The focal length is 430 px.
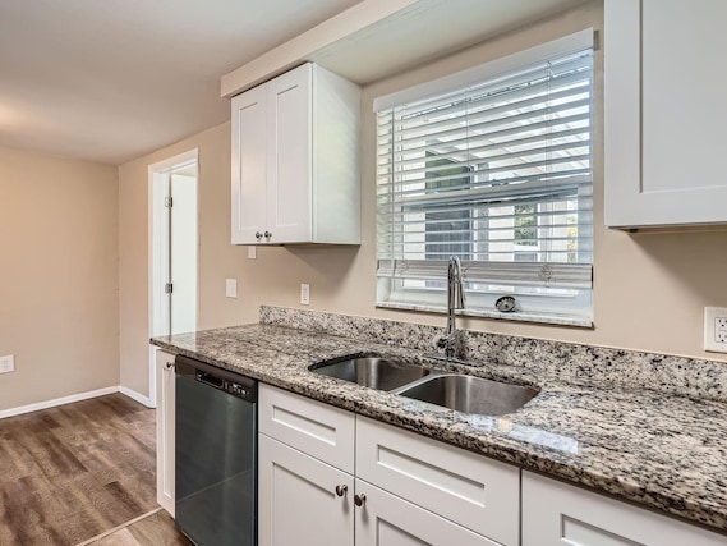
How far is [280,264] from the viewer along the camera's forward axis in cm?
249

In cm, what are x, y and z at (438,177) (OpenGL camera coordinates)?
(32, 41, -181)

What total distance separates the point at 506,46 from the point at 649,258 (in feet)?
2.99

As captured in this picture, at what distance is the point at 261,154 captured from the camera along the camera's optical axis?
2044 mm

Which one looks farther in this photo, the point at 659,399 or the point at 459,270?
the point at 459,270

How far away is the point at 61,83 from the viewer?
221 centimetres

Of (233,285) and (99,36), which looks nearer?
(99,36)

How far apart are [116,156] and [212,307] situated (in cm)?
180

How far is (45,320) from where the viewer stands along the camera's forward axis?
3.74 m

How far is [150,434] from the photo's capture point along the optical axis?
317cm

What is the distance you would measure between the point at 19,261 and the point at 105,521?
2.49 meters

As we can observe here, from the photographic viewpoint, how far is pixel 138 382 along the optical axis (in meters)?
3.89

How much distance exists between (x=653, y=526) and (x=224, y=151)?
2.88 meters

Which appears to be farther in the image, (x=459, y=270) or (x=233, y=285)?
(x=233, y=285)

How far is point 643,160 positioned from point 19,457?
12.1 ft

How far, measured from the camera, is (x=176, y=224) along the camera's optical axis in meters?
3.77

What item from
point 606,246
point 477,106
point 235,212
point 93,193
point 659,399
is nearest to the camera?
point 659,399

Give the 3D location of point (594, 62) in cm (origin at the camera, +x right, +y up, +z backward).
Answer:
(75, 68, -135)

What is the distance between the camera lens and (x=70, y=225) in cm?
385

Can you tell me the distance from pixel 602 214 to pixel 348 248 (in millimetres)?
1143

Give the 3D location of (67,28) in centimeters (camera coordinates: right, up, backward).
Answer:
(-114, 94, -169)

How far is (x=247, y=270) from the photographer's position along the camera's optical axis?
2730mm

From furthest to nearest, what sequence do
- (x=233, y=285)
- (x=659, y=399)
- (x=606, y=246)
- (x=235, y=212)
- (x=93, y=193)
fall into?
(x=93, y=193), (x=233, y=285), (x=235, y=212), (x=606, y=246), (x=659, y=399)
